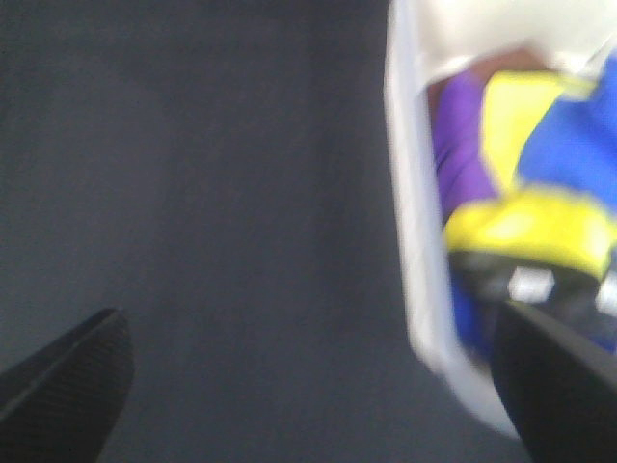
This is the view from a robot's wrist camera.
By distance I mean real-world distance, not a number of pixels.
d(the point at (227, 234), the point at (332, 83)): 19.1 centimetres
viewer distance to the point at (227, 234): 47.9 centimetres
the point at (516, 93) z distance from camera: 47.8 centimetres
3D distance between the point at (180, 322) and the point at (320, 212): 17.2 centimetres
the point at (521, 176) → the point at (216, 155) length: 29.7 centimetres
